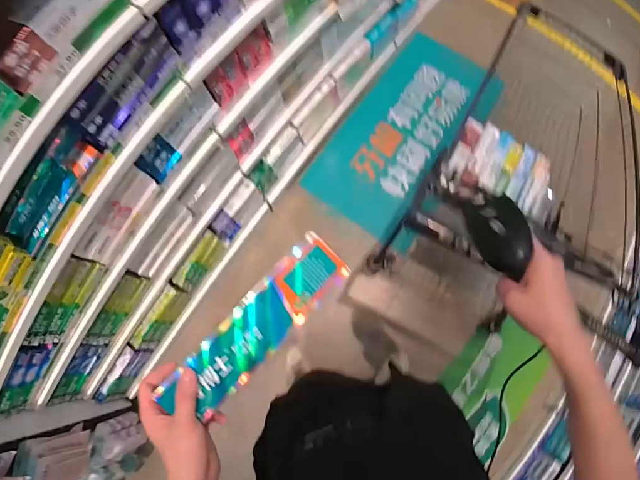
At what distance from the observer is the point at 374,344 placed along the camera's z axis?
1382 millimetres

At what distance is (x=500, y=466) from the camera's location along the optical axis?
1146 millimetres

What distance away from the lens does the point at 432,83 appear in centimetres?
164.5

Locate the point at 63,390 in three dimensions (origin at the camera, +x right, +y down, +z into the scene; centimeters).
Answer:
(-75.5, 43.4, 89.3)

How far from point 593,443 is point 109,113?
83.0cm

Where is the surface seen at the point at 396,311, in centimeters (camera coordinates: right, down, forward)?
(29.1, 26.5, 141.4)

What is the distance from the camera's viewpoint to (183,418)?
309 mm

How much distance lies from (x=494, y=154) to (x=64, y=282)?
43.78 inches

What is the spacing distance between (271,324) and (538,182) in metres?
0.916

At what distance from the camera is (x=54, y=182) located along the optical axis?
0.577 m

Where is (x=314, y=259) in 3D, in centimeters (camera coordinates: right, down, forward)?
(-0.6, 1.9, 38.0)

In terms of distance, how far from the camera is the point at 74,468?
0.753 meters

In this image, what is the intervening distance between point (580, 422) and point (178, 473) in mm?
397

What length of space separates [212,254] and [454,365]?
982mm

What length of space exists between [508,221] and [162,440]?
40.8cm

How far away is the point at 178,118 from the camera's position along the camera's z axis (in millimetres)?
767

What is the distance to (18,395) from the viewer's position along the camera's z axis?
2.236 ft

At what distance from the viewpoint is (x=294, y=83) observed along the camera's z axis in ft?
3.674

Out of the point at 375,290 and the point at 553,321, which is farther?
the point at 375,290
